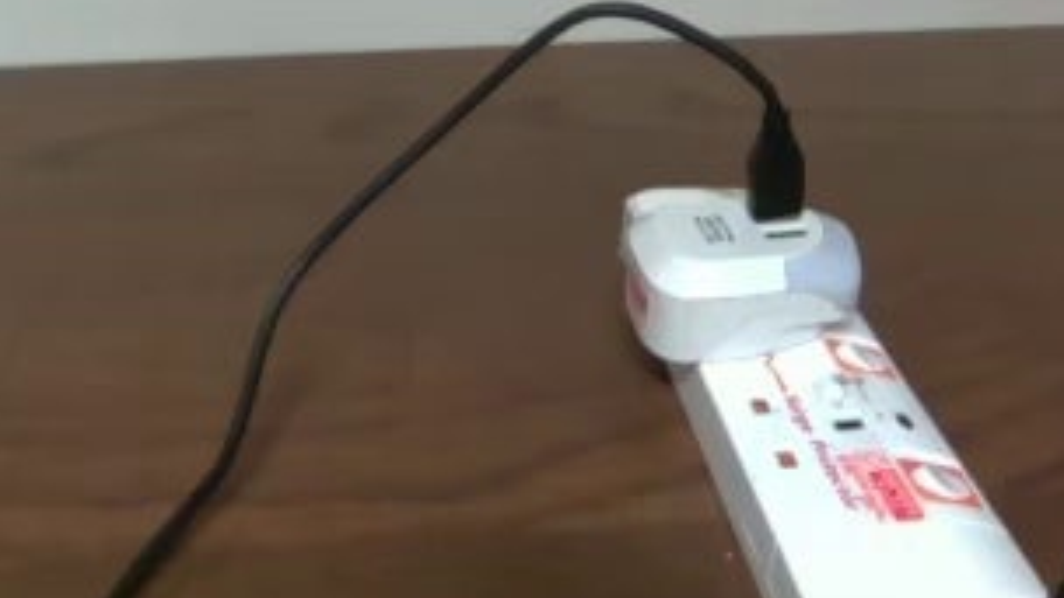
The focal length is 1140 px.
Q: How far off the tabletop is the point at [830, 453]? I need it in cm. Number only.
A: 2.7
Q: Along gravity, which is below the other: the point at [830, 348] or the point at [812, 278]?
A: point at [830, 348]
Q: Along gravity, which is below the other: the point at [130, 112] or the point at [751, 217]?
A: point at [130, 112]
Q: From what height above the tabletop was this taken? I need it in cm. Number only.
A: 24.6
